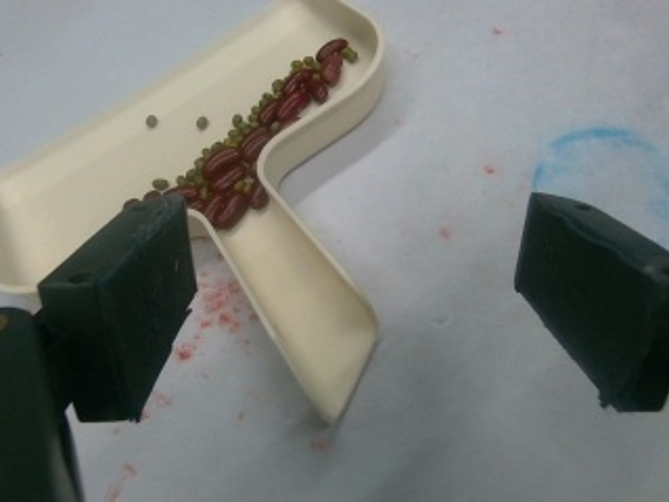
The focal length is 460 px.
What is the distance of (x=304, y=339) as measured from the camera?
0.14 meters

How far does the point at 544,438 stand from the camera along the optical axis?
11.4 cm

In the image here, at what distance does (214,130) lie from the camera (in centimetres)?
19.7

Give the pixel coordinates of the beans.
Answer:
(249, 157)

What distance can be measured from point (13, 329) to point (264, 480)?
81mm

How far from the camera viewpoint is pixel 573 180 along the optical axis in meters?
0.15

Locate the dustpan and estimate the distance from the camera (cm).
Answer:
[122, 164], 20.0 cm

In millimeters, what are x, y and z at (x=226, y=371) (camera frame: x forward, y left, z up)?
(141, 34, -38)

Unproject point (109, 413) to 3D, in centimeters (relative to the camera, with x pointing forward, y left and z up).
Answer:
(7.6, 3.8, -2.7)

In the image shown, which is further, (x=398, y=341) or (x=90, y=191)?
(x=90, y=191)

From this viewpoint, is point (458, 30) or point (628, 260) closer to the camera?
point (628, 260)

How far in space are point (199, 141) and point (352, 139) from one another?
68 mm

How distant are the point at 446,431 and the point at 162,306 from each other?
8.0cm

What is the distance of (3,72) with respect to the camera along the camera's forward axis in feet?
0.86

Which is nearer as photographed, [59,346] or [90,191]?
[59,346]

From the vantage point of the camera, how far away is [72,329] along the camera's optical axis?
0.07 m

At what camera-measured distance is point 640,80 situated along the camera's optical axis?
0.530 ft

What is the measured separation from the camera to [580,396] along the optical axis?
11.7 centimetres

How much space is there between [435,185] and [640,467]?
0.10m
